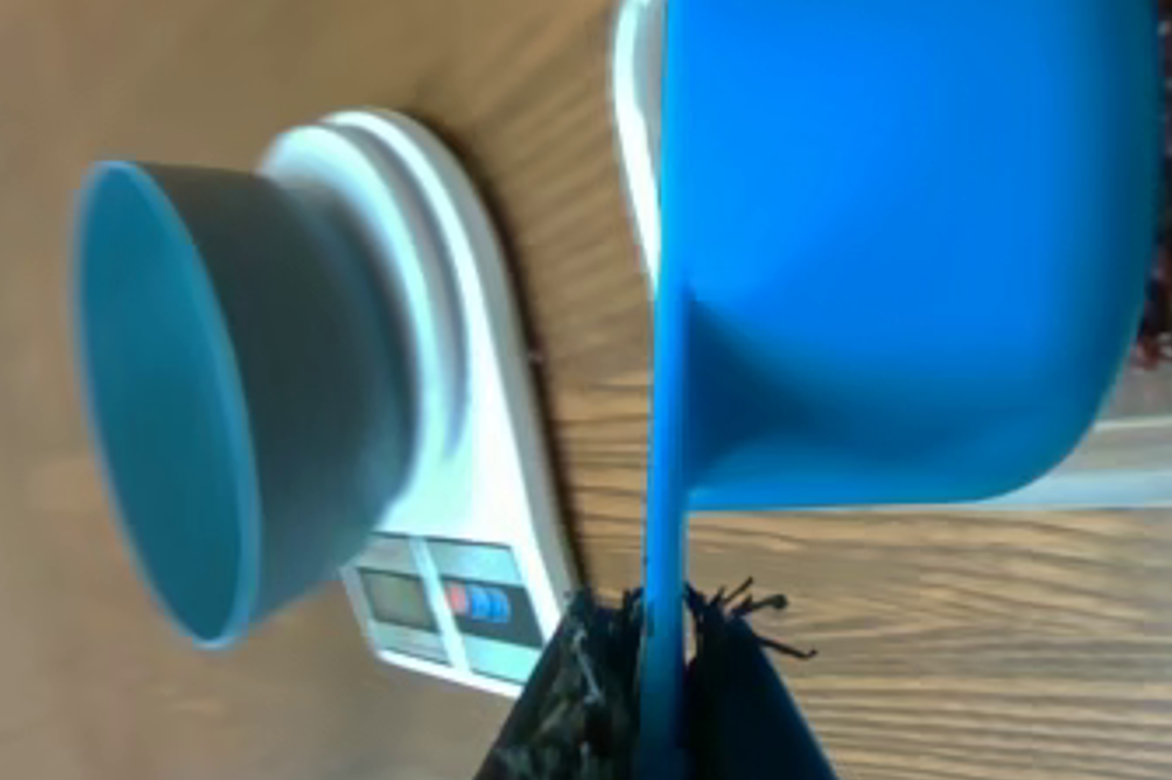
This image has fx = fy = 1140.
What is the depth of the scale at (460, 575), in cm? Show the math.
Real size ≈ 21.7 cm
Opposite edges: (357, 112), (483, 686)
Size in the image = √((483 - 357)² + (686 - 112)²) = 588 px
Depth = focal length · real size / size in the image = 1140 · 21.7 / 588 = 42.1 cm
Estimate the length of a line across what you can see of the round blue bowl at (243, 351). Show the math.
Real size ≈ 13.7 cm
Opposite edges: (179, 169), (307, 587)
Size in the image = √((307 - 179)² + (587 - 169)²) = 437 px
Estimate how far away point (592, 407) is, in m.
0.37
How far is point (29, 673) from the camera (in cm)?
102.7
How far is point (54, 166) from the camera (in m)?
0.80
